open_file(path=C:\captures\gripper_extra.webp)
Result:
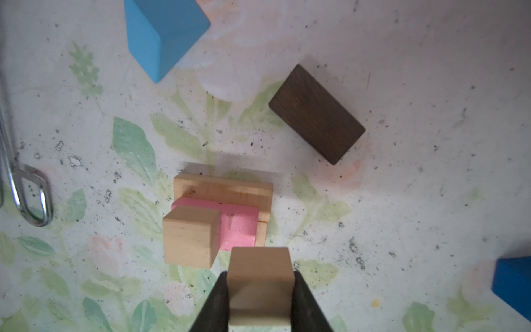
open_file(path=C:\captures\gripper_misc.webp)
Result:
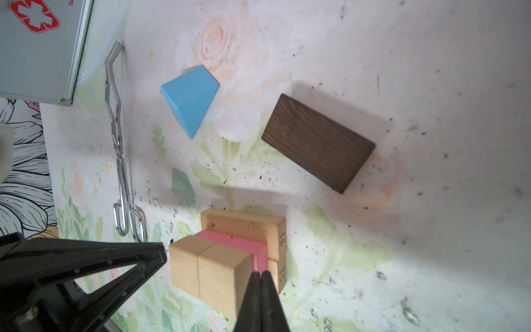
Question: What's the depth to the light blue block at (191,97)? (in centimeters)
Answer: I'd estimate 14.6 cm.

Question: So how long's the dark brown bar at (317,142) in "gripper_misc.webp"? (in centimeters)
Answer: Probably 5.9 cm.

